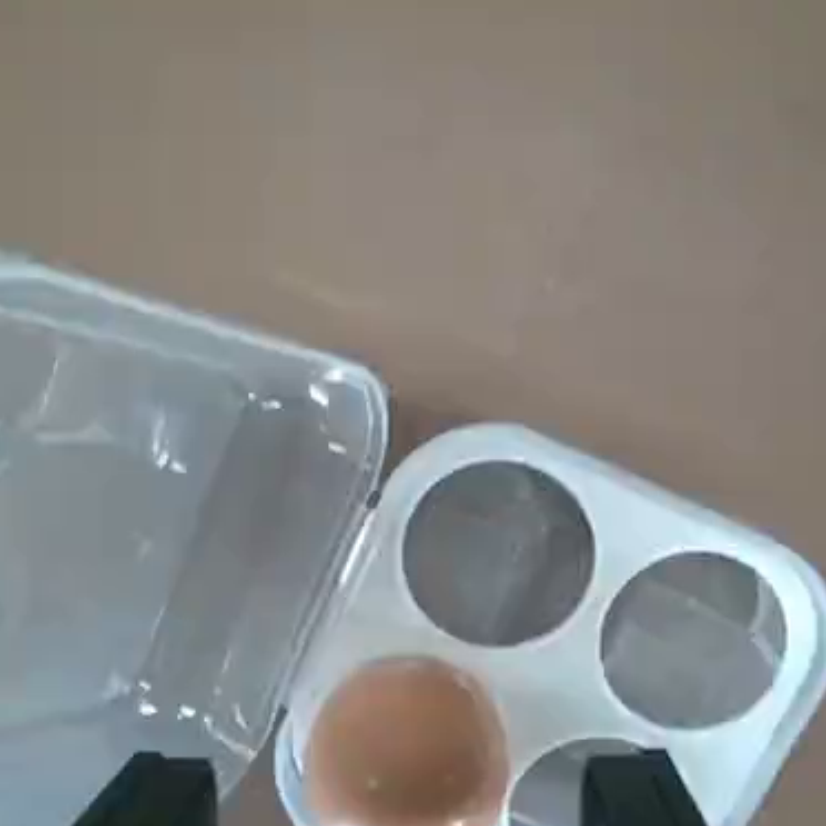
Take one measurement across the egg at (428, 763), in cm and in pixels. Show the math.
Actual size ≈ 4.2 cm
Edges: (304, 784), (506, 750)
Apparent size = √((506 − 304)² + (784 − 750)²) = 205 px
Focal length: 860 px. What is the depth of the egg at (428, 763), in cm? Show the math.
Distance = focal length × actual size / apparent size = 860 × 4.2 / 205 = 17.6 cm
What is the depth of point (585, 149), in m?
0.196
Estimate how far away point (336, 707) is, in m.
0.173
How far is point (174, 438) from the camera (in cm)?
16.3
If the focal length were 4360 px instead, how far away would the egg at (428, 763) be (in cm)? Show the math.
Distance = focal length × actual size / apparent size = 4360 × 4.2 / 205 = 89.3 cm
